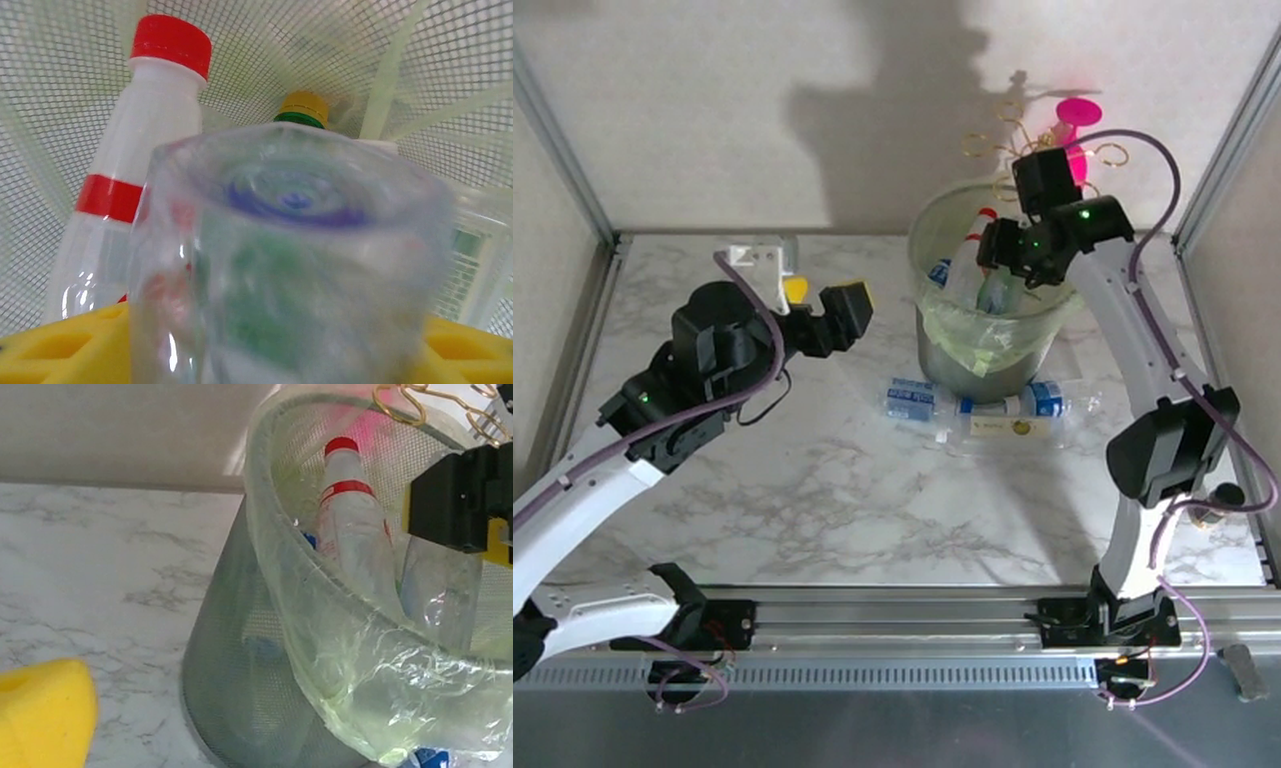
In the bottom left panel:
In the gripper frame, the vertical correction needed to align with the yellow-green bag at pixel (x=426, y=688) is 5 in down.
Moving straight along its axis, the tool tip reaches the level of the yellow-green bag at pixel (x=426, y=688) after 5 in.
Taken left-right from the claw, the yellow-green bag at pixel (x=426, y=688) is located 2 in right.
